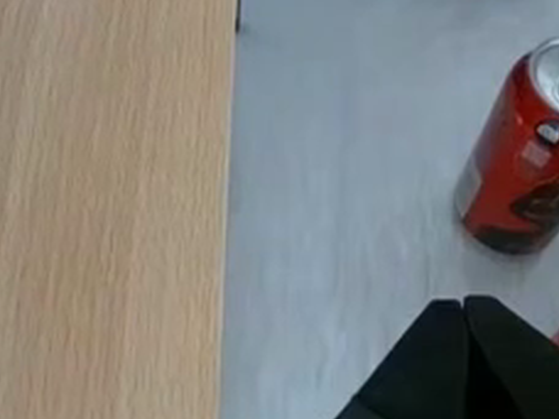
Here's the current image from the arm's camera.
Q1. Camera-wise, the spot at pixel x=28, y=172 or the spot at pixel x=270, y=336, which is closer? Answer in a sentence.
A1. The nearer one is the spot at pixel x=28, y=172.

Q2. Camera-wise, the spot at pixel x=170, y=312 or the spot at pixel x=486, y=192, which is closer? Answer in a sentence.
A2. The nearer one is the spot at pixel x=170, y=312.

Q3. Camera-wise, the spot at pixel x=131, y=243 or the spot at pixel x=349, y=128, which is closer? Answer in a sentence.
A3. The nearer one is the spot at pixel x=131, y=243.

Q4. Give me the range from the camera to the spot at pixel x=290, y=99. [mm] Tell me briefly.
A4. Looks like 489mm.

